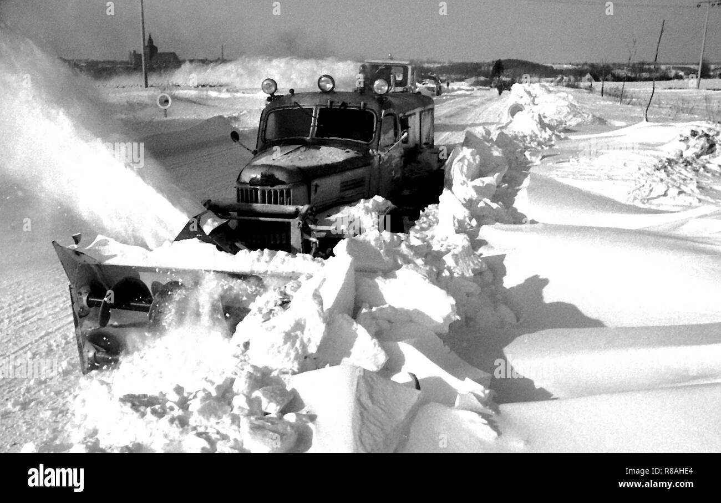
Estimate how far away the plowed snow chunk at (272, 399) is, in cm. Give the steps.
Edge pixels: (251, 397), (293, 397)
Real size ≈ 23.2 cm
Size in pixels = 293 - 251 = 42 px
Focal length ≈ 630 px
Distance = focal length × real size / size in pixels = 630 × 23.2 / 42 = 348.0 cm
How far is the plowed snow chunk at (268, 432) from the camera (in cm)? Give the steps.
Edge pixels: (239, 433), (297, 435)
Real size ≈ 29.2 cm
Size in pixels = √((297 - 239)² + (435 - 433)²) = 58 px
Distance = focal length × real size / size in pixels = 630 × 29.2 / 58 = 317.2 cm
